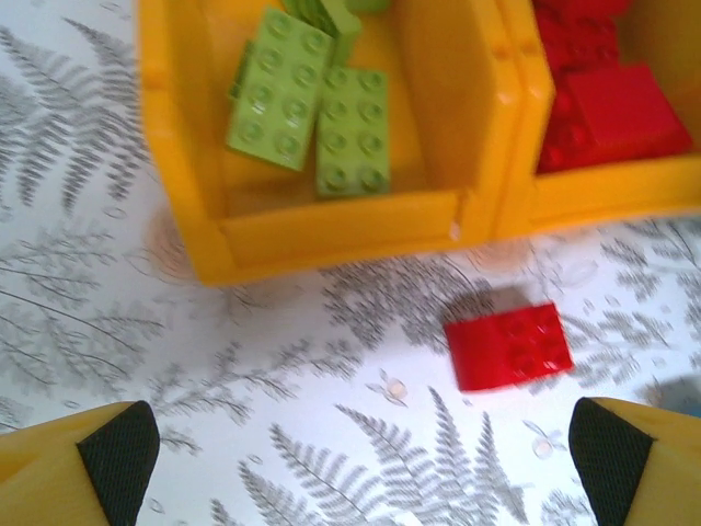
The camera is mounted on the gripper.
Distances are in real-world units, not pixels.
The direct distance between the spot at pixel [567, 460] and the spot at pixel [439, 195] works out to 0.138m.
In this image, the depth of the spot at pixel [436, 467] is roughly 0.189m.
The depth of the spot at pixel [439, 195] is 0.166m.
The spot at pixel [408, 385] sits 0.194m from the camera.
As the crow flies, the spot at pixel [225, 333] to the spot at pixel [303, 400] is 0.046m.
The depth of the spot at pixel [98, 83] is 0.206m.
